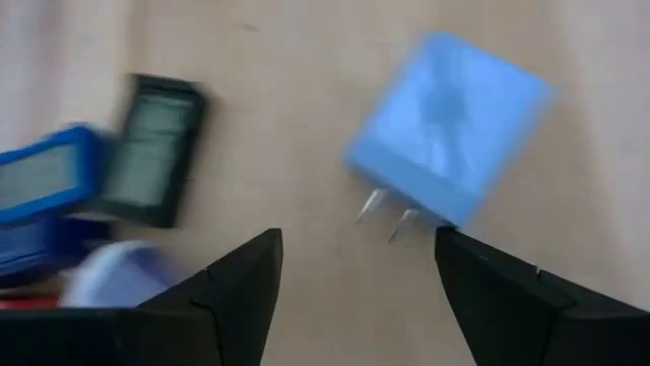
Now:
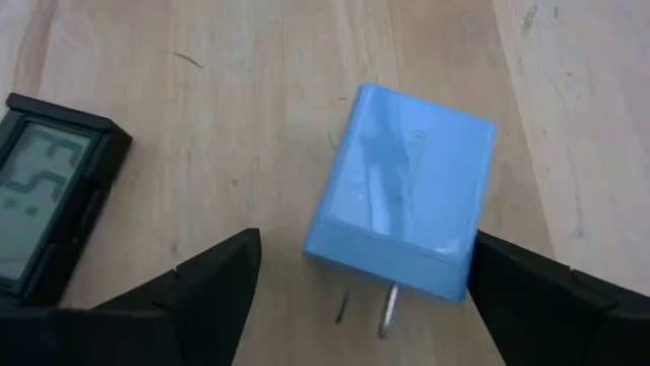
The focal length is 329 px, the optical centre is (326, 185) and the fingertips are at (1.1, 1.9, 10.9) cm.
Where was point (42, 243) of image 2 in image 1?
[163, 180]
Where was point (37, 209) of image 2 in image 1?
[161, 157]
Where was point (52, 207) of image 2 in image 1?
[171, 154]
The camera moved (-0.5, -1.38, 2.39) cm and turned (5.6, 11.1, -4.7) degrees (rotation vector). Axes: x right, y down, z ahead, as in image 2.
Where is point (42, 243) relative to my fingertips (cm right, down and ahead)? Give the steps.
In image 1: (163, 180)
Lens distortion: small
Corrected for the turn = (163, 180) rotated by (-5.6, -11.1, 4.7) degrees = (73, 196)
Parallax in y = 196 − 243 = -47 px
Pixels from centre = 196 − 185 = 11 px
Depth = (focal length × move down − pixels from centre × move ahead) / parallax = (329 × (-1.38) − 11 × 2.39) / (-47) = (-454.02 − 26.29) / (-47) = -480.31 / (-47) = 10.2 cm
Right of the camera = (x − centre x) × depth / focal length = (42 − 326) × 10.2 / 329 = -8.8 cm
Down from the camera = (y − centre y) × depth / focal length = (243 − 185) × 10.2 / 329 = 1.8 cm
From the fingertips = (right, down, depth) − fingertips = (-8.8, 1.8, 10.2) − (1.1, 1.9, 10.9) = (-9.9, -0.1, -0.7) cm
Is that point where the fingertips would close? no
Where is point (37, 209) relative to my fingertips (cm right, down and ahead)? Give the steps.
In image 1: (161, 157)
Lens distortion: small
Corrected for the turn = (161, 157) rotated by (-5.6, -11.1, 4.7) degrees = (75, 170)
Parallax in y = 170 − 209 = -39 px
Pixels from centre = 170 − 185 = -15 px
Depth = (focal length × move down − pixels from centre × move ahead) / parallax = (329 × (-1.38) − (-15) × 2.39) / (-39) = (-454.02 − (-35.85)) / (-39) = -418.17 / (-39) = 10.7 cm
Right of the camera ≈ -9.6 cm
Down from the camera ≈ 0.8 cm
From the fingertips = (right, down, depth) − fingertips = (-9.6, 0.8, 10.7) − (1.1, 1.9, 10.9) = (-10.7, -1.1, -0.2) cm
Is that point where the fingertips would close? no
